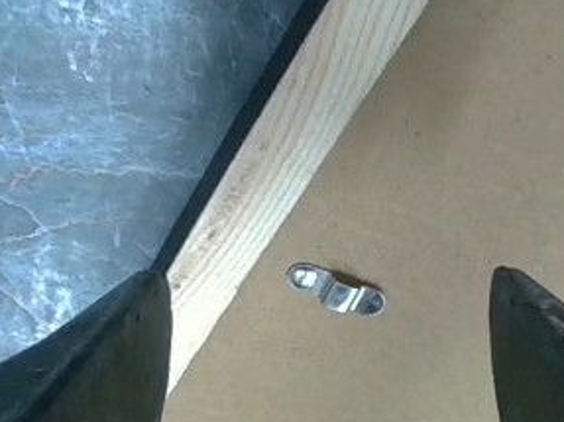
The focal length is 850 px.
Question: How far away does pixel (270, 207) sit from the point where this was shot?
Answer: 18.0 centimeters.

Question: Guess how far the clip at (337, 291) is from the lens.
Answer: 20.5 centimeters.

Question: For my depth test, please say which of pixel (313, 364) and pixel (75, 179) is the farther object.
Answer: Pixel (313, 364).

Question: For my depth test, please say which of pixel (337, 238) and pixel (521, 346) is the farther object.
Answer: Pixel (337, 238).

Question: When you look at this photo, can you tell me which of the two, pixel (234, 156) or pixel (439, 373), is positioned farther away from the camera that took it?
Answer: Pixel (439, 373).

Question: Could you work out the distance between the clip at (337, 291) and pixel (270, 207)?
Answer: 3.6 centimeters.

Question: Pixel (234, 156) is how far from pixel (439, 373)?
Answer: 8.7 centimeters.

